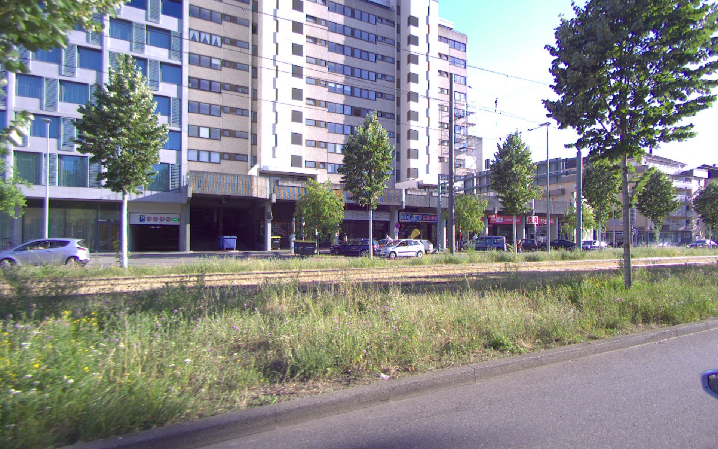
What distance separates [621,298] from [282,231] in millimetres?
38493

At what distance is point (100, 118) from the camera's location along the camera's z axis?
1312 cm

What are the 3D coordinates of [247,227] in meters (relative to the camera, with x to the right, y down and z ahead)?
(-13.90, 0.04, 44.94)

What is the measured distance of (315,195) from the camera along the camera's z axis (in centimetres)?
3169

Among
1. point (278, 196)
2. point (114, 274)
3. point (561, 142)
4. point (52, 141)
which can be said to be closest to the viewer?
point (561, 142)

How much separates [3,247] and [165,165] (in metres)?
12.7

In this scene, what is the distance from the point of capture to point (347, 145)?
17.4 m

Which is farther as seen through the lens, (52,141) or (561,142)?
(52,141)

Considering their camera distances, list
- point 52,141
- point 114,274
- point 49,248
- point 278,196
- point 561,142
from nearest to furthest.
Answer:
point 561,142 < point 114,274 < point 49,248 < point 52,141 < point 278,196

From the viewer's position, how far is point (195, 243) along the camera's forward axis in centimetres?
3925

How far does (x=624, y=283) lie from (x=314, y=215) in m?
25.5

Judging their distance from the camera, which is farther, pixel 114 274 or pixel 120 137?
pixel 120 137

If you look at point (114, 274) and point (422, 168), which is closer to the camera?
point (114, 274)

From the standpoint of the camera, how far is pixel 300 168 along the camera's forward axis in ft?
140

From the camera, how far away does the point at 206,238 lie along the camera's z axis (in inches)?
1673

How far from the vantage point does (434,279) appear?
33.9ft

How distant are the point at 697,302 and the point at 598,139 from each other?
3.42 m

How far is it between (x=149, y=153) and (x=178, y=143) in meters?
20.5

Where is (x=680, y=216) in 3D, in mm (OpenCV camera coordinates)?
(65464, -2130, 75693)

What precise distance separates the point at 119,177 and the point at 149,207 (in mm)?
22455

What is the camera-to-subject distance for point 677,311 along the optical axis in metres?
6.20

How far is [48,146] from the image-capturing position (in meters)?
28.2

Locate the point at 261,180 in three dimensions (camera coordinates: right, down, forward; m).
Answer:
(-9.17, -4.07, 33.65)
